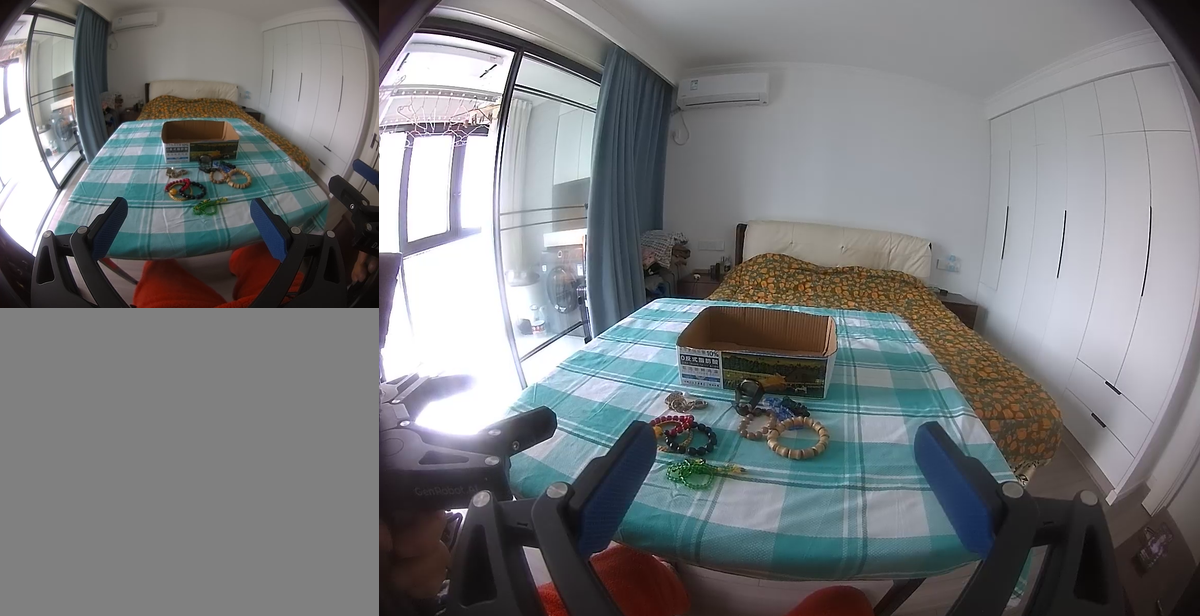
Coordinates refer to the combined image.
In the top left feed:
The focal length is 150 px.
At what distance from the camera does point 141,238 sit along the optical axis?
0.270 m

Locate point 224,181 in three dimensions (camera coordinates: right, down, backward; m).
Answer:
(0.113, 0.076, -0.442)

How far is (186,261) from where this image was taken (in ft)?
2.684

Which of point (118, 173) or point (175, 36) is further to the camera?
point (175, 36)

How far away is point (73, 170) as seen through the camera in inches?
63.94

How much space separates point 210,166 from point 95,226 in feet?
1.513

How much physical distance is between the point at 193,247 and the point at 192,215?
0.087 metres

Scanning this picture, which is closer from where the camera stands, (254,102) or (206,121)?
(206,121)

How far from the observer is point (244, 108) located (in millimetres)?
2773

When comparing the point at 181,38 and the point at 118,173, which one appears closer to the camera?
the point at 118,173

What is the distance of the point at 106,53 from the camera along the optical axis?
1.915 m

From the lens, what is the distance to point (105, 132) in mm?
1942

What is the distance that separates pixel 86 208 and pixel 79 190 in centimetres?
9.4

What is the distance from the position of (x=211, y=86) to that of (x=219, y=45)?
0.923 meters

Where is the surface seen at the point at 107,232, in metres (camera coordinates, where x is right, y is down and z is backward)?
(-0.051, 0.048, -0.073)

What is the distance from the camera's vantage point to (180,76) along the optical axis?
241.2cm

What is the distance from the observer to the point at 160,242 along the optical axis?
265 mm
